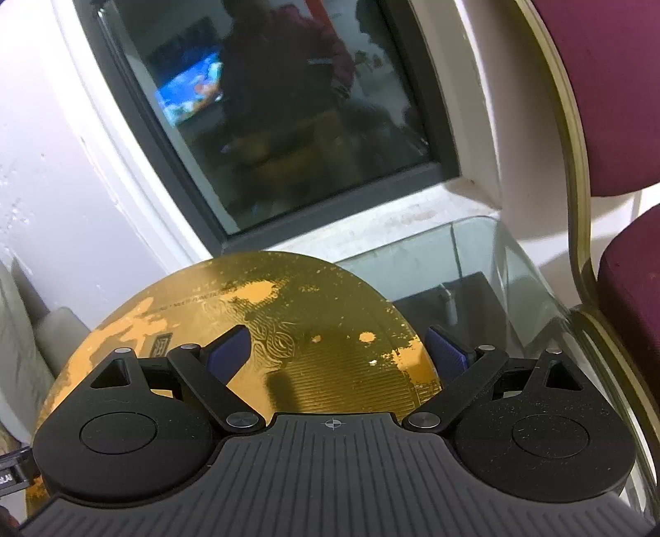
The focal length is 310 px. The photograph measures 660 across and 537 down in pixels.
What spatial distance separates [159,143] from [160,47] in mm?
169

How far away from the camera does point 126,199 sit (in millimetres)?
385

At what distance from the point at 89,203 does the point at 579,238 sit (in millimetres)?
667

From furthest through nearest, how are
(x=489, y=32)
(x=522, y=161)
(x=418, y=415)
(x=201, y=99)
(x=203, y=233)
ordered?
(x=203, y=233), (x=201, y=99), (x=522, y=161), (x=489, y=32), (x=418, y=415)

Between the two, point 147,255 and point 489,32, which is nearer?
point 489,32

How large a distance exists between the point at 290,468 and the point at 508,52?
1.284 ft

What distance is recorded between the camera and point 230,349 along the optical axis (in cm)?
10.8

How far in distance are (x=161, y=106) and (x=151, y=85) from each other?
0.144 ft

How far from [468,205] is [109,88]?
63.0cm

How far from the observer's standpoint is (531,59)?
0.233 m

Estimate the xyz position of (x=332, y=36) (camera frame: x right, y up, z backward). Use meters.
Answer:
(-0.006, 0.329, -0.352)

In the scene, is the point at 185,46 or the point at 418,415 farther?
the point at 185,46

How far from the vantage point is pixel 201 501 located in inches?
1.33

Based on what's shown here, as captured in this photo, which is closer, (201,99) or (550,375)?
(550,375)

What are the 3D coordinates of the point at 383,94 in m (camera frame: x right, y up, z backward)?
(0.071, 0.258, -0.411)

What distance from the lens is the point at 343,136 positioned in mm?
449

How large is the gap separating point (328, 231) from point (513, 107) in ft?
1.113

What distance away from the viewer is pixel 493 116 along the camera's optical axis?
303 mm

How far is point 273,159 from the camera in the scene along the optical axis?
0.465 m

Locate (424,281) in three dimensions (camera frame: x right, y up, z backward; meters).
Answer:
(0.114, -0.021, -0.386)

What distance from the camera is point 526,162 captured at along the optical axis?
31.2 centimetres

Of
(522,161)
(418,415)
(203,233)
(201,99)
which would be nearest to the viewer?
(418,415)

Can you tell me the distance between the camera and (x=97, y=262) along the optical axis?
1.247ft
